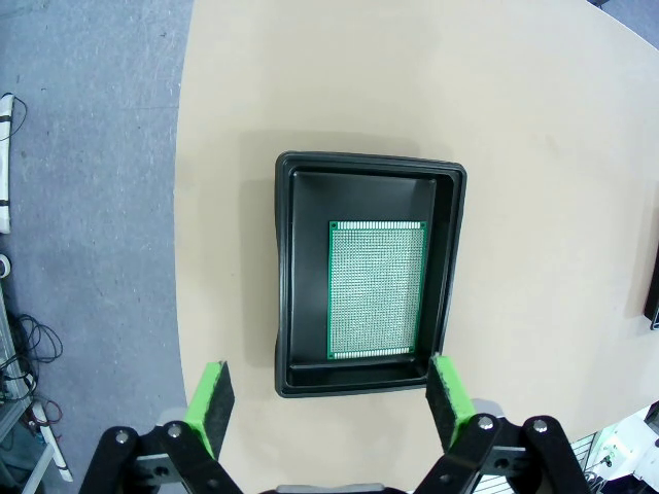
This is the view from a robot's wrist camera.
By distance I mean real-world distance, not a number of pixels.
- range pixel (295, 75) to pixel (575, 59): 29.0 cm
- depth order pixel (295, 75) vs pixel (498, 378) - farther: pixel (498, 378)
- pixel (558, 316) depth: 35.6 cm
- lens-to-pixel (64, 352) distance: 113.3 cm
- pixel (369, 109) distance from lens: 26.7 cm
